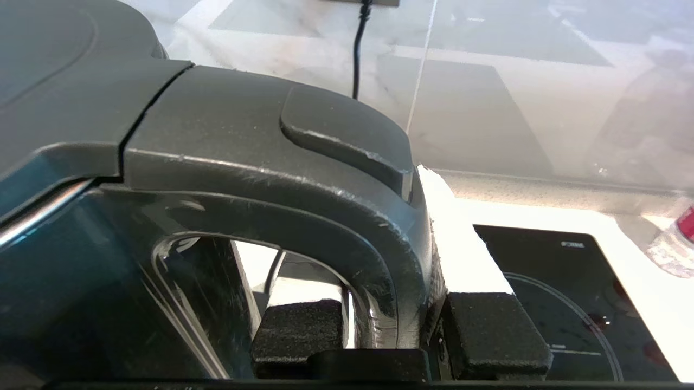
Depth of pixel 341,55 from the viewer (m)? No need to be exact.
0.42 m, roughly.
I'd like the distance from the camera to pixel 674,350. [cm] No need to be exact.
That's 43 cm.
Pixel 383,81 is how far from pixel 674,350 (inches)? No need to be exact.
approx 19 in
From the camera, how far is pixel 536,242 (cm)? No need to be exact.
Pixel 536,242 sits about 53 cm away.
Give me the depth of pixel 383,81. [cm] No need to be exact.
The camera is 44 cm from pixel 383,81.
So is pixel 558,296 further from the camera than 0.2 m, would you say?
yes
